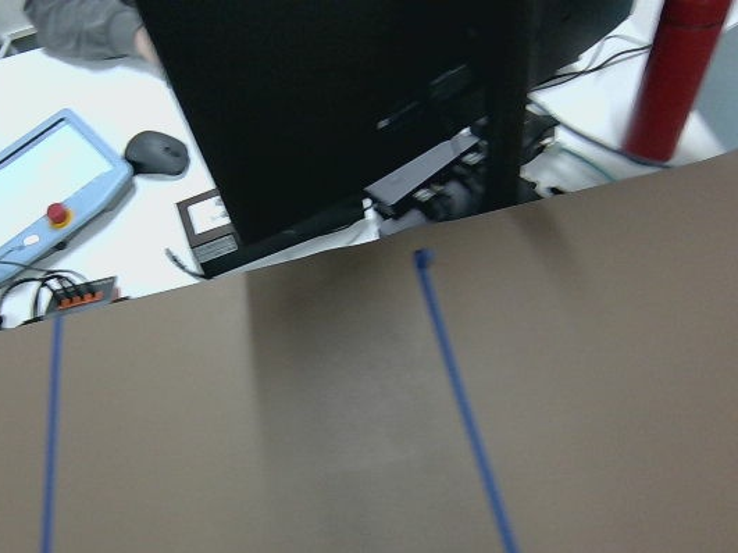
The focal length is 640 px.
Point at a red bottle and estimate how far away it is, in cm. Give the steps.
Position in the image: (662, 96)
Opposite edges: (646, 64), (700, 84)
Span in pixels = sqrt((700 - 646)^2 + (84 - 64)^2) = 58 px
True span ≈ 5.8 cm
Depth = focal length * true span / span in pixels = 640 * 5.8 / 58 = 64.0 cm
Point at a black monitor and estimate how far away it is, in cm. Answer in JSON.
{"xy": [310, 97], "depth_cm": 55.2}
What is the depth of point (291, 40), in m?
0.503
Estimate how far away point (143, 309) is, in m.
0.712
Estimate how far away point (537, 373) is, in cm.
57.2
